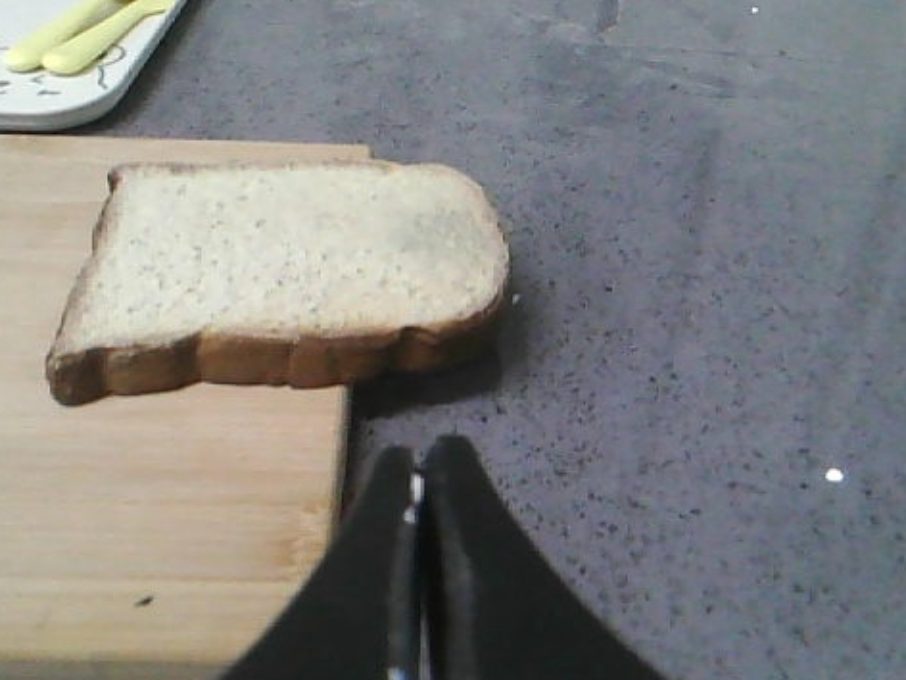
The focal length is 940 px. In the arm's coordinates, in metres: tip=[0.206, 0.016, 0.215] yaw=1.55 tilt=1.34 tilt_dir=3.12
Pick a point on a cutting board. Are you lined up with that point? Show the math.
Cutting board: at (8, 538)
Spot straight below the gripper: below the image
Offset right in the image ≈ -0.105 m
Offset up in the image ≈ 0.077 m
Image right, in the arm's axes = (cos(yaw), sin(yaw)) = (cos(1.55), sin(1.55)) = (0.021, 1.000)
Image up, in the arm's axes = (-sin(yaw), cos(yaw)) = (-1.000, 0.021)
Move = offset right · image right + offset up · image up = -0.105 · (0.021, 1.000) + 0.077 · (-1.000, 0.021) = (-0.079, -0.103) m
Target = tip + move = (0.206, 0.016) + (-0.079, -0.103) = (0.127, -0.087) m
Length of the move = √((-0.079)² + (-0.103)²) = 0.130 m
Lined up (within 0.02 m)? 0.130 ≥ 0.02, so no
